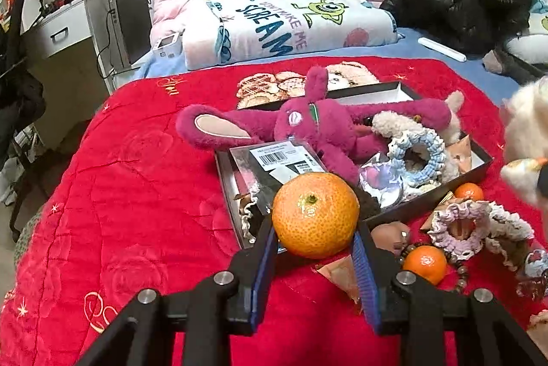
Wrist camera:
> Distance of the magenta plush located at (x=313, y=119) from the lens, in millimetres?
about 281 mm
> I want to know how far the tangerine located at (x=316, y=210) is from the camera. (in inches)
about 4.1 in
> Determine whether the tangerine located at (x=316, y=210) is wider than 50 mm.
no
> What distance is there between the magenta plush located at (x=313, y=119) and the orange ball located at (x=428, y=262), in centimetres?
about 18.4 cm
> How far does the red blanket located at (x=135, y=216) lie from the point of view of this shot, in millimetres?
about 245 mm
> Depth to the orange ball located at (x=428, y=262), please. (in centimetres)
about 19.2 cm
